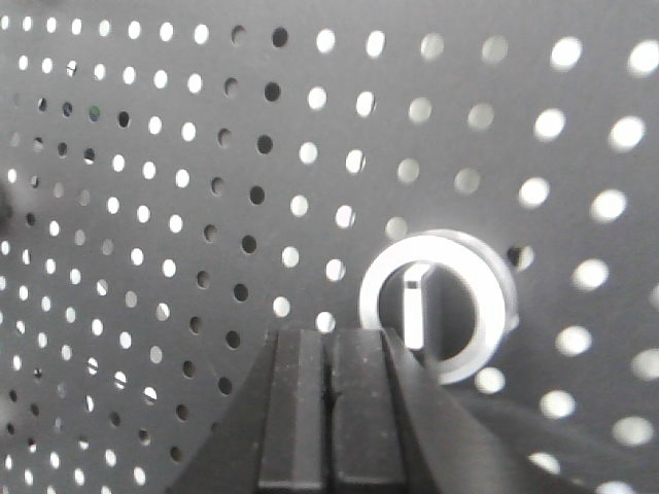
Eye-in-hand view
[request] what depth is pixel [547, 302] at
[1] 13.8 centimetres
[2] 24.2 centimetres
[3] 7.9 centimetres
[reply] 1
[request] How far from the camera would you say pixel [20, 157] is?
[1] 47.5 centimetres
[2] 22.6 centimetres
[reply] 2
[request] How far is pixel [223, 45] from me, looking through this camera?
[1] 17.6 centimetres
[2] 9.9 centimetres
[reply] 1
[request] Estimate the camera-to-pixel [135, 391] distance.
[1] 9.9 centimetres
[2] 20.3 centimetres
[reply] 2
